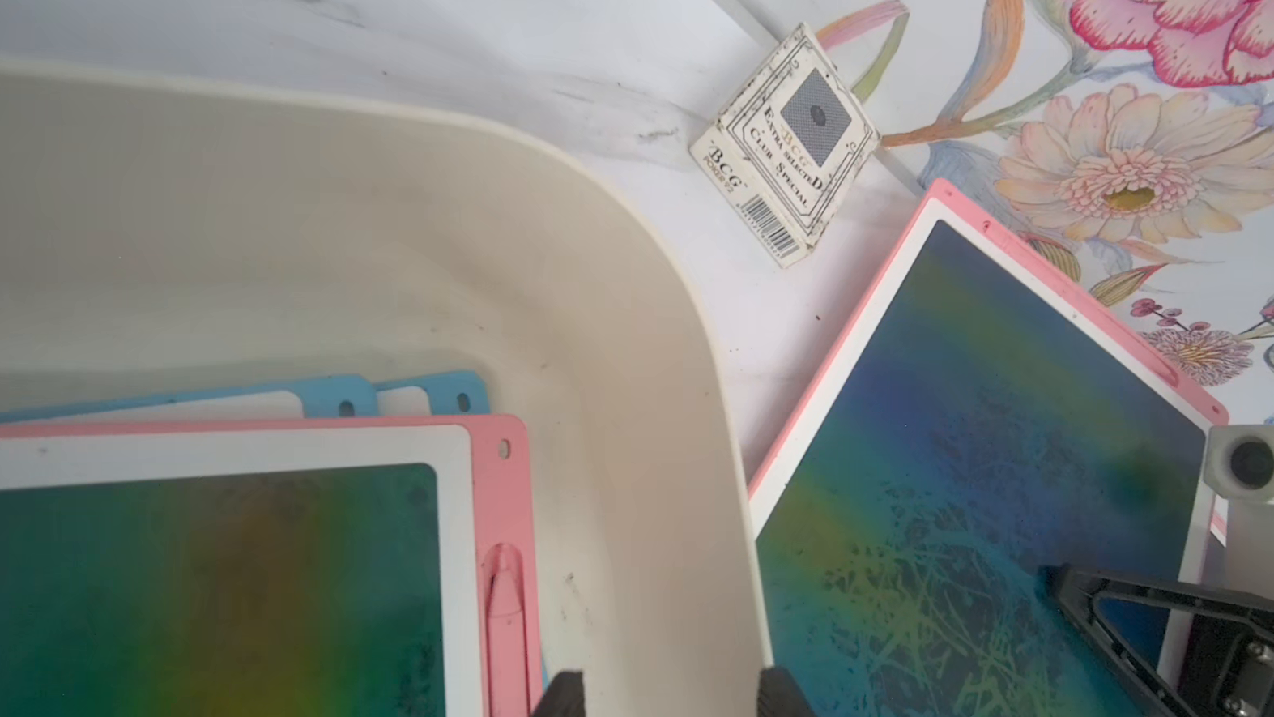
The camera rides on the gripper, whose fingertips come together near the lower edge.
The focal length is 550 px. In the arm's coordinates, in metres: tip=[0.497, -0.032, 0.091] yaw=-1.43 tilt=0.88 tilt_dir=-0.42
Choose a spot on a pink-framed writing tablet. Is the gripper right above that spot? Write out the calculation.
Pink-framed writing tablet: at (159, 633)
Spot straight below the gripper: (539, 638)
Offset right in the image ≈ -0.080 m
Offset up in the image ≈ 0.009 m
Image right, in the arm's axes = (cos(yaw), sin(yaw)) = (cos(-1.43), sin(-1.43)) = (0.140, -0.990)
Image up, in the arm's axes = (-sin(yaw), cos(yaw)) = (0.990, 0.140)
Move = offset right × image right + offset up × image up = -0.080 × (0.140, -0.990) + 0.009 × (0.990, 0.140) = (-0.002, 0.080) m
Target = tip + move = (0.497, -0.032) + (-0.002, 0.080) = (0.495, 0.048) m
Length of the move = √((-0.002)² + 0.080²) = 0.080 m
Lined up (within 0.02 m)? 0.080 ≥ 0.02, so no
